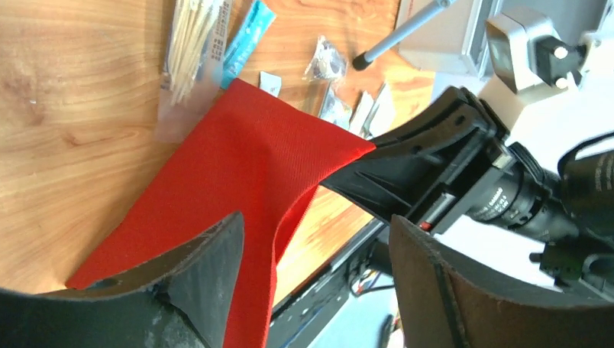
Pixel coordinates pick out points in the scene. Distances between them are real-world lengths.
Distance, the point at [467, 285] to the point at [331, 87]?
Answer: Around 35cm.
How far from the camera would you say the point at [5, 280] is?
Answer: Around 18cm.
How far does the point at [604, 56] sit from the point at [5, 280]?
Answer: Around 34cm.
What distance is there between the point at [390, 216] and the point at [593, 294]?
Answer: Around 16cm.
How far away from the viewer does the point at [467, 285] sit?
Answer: Around 7cm.
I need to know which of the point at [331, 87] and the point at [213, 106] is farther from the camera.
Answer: The point at [331, 87].
